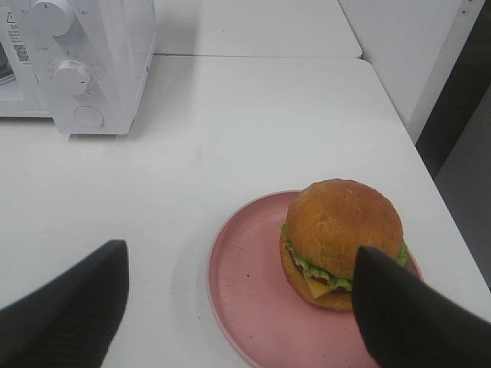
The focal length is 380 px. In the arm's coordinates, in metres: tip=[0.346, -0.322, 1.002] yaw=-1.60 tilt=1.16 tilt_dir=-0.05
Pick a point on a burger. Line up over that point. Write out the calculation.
Burger: pixel (343, 242)
Where the gripper would land: below the picture
Gap right in the picture ≈ 0.090 m
Gap up in the picture ≈ 0.117 m
Picture right, in the arm's axes = (cos(yaw), sin(yaw)) = (cos(-1.60), sin(-1.60)) = (-0.029, -1.000)
Picture up, in the arm's axes = (-sin(yaw), cos(yaw)) = (1.000, -0.029)
Move = gap right × picture right + gap up × picture up = 0.090 × (-0.029, -1.000) + 0.117 × (1.000, -0.029) = (0.114, -0.093) m
Goal = tip + move = (0.346, -0.322) + (0.114, -0.093) = (0.460, -0.415) m
Length of the move = √(0.114² + (-0.093)²) = 0.147 m
Already lined up (within 0.02 m)? 0.147 ≥ 0.02, so no
